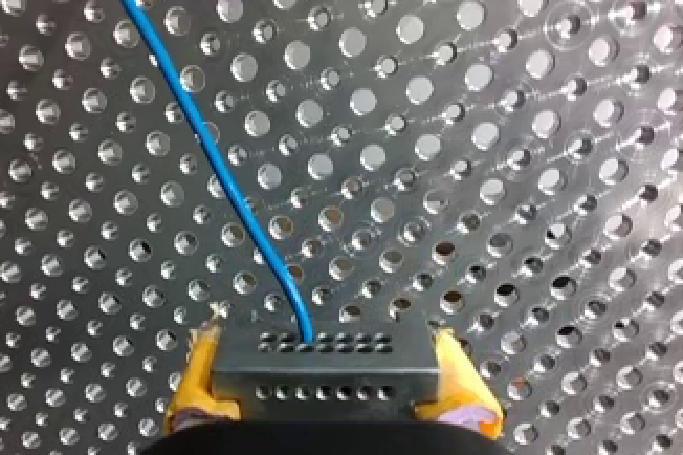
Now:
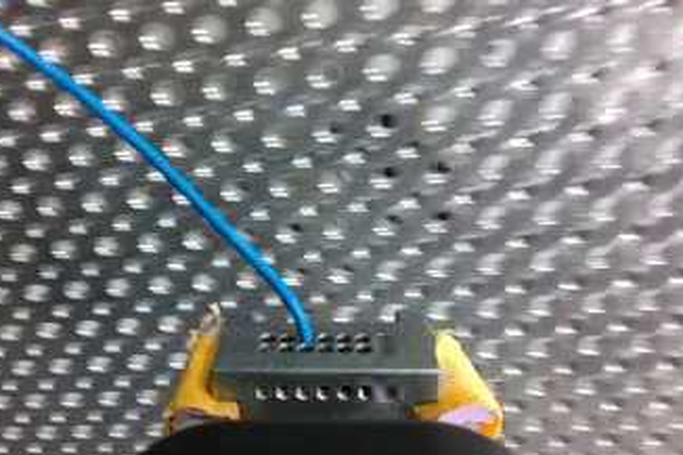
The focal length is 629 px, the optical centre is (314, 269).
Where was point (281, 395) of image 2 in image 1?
moved
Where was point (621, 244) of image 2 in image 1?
out of view
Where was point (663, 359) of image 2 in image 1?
out of view
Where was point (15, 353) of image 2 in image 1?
out of view
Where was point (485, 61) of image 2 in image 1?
out of view
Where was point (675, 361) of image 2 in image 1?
out of view
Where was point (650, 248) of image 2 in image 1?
out of view
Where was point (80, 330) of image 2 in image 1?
out of view
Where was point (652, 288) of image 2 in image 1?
out of view
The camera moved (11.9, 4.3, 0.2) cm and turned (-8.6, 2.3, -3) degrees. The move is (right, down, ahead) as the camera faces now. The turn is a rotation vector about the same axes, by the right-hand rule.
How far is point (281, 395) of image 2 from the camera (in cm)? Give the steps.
Match in image 1: it moved, so can't triangulate
Depth by eye ≈ 11.5 cm
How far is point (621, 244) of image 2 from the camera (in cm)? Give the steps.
Match in image 1: out of view, so can't triangulate
Depth by eye ≈ 24.1 cm
